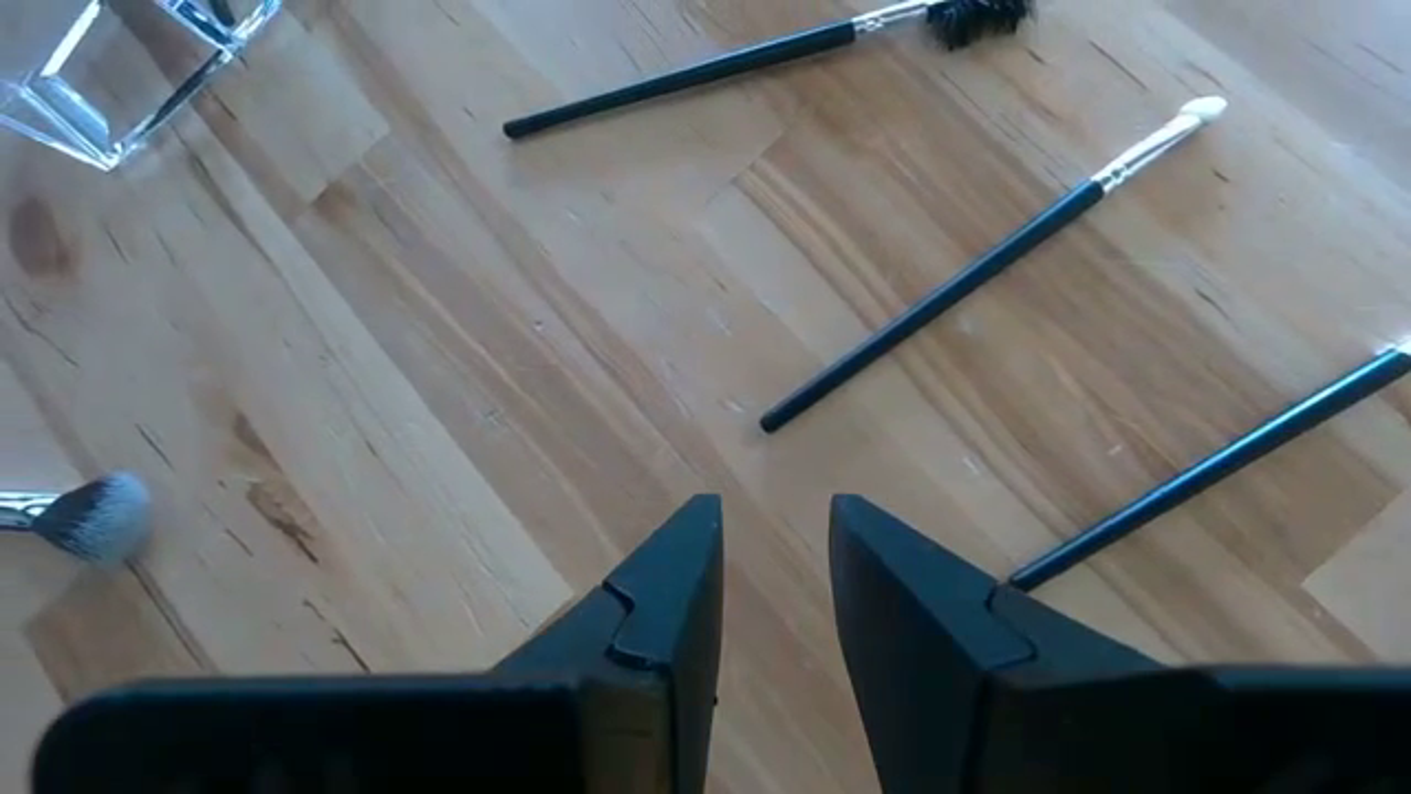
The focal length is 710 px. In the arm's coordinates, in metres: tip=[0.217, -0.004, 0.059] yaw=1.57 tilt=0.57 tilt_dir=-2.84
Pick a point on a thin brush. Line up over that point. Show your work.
Thin brush: pixel (91, 519)
Where the gripper would land: (815, 525)
Error right in the picture: about -0.194 m
Error up in the picture: about 0.001 m
Picture right, in the arm's axes = (cos(yaw), sin(yaw)) = (cos(1.57), sin(1.57)) = (0.001, 1.000)
Picture up, in the arm's axes = (-sin(yaw), cos(yaw)) = (-1.000, 0.001)
Move = error right * picture right + error up * picture up = -0.194 * (0.001, 1.000) + 0.001 * (-1.000, 0.001) = (-0.001, -0.194) m
Goal = tip + move = (0.217, -0.004) + (-0.001, -0.194) = (0.216, -0.198) m
Length of the move = sqrt((-0.001)^2 + (-0.194)^2) = 0.194 m
Lined up before moving (within 0.02 m)? 0.194 >= 0.02, so no
